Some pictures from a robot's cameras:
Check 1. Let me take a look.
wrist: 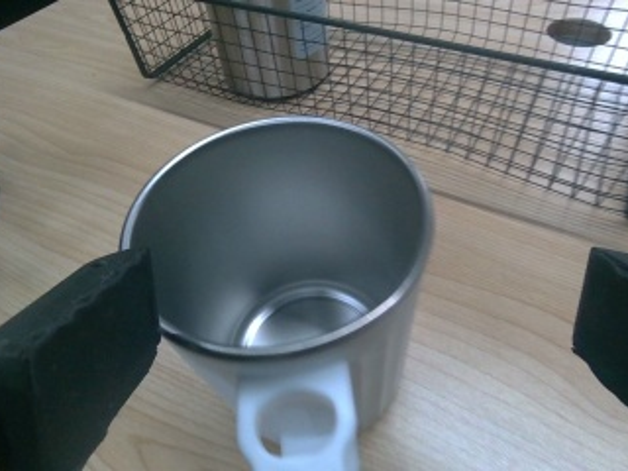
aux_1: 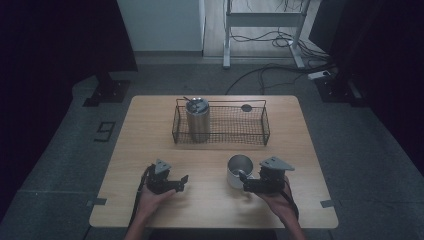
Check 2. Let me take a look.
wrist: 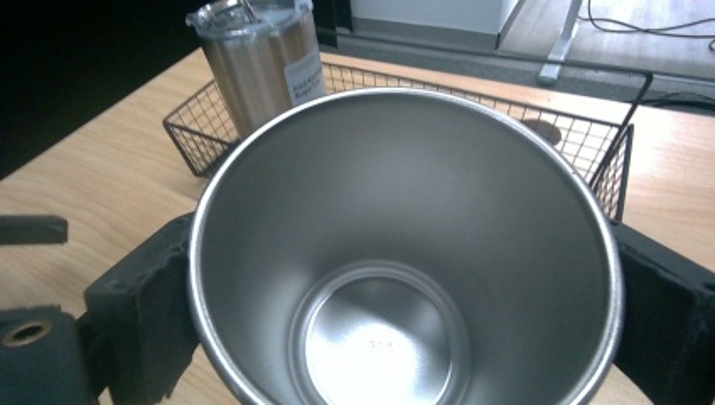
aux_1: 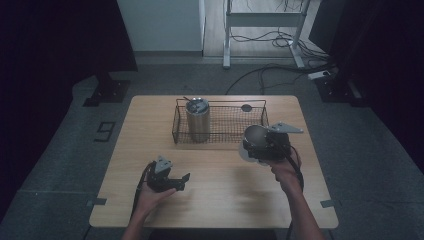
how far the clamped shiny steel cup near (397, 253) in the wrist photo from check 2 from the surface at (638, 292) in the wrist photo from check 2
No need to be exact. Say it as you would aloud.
Six centimetres.
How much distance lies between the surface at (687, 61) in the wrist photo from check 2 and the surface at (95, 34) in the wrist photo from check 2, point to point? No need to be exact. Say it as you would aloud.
Two hundred nine centimetres.
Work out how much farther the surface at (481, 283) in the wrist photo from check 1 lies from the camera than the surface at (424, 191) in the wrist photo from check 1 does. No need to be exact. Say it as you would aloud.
Ten centimetres.
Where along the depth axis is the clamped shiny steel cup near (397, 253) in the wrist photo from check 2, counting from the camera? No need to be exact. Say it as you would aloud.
Eleven centimetres.
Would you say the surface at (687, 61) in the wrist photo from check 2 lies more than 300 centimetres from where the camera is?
No.
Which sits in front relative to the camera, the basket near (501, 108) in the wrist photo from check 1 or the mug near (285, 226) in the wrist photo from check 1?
The mug.
